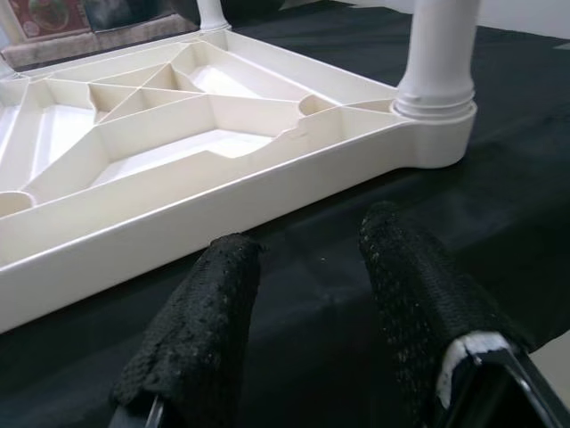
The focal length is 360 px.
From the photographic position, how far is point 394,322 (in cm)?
7.5

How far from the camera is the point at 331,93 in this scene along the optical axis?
0.317 metres

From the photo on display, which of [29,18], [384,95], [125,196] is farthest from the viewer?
[29,18]

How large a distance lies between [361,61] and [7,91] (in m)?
0.427

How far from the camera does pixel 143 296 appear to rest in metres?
0.177

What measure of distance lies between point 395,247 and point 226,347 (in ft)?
0.128

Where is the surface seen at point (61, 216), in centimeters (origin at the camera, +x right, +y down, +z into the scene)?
(-12.1, 0.2, 19.3)

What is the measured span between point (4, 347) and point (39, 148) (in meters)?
0.235

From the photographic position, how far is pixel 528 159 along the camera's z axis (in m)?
0.238

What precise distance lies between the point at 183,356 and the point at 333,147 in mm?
168

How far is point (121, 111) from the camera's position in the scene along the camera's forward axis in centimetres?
32.6

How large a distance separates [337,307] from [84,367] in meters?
0.112

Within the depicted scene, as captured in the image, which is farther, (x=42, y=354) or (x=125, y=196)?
(x=125, y=196)

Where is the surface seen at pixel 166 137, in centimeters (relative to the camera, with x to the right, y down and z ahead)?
(-10.6, -6.5, 31.5)

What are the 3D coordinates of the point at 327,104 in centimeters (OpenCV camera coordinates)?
(3.0, -8.3, 27.9)

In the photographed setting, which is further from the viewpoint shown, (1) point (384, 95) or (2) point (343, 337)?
(1) point (384, 95)

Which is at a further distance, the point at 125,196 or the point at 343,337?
the point at 125,196

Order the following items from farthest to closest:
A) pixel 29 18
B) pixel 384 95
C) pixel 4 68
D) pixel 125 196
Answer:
pixel 29 18
pixel 4 68
pixel 384 95
pixel 125 196

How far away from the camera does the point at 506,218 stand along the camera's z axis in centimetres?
19.7

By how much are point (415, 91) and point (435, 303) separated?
0.648 ft

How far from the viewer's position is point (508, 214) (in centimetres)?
19.9

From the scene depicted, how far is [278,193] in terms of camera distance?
20.3 cm

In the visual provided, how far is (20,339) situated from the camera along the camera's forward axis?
0.164 meters
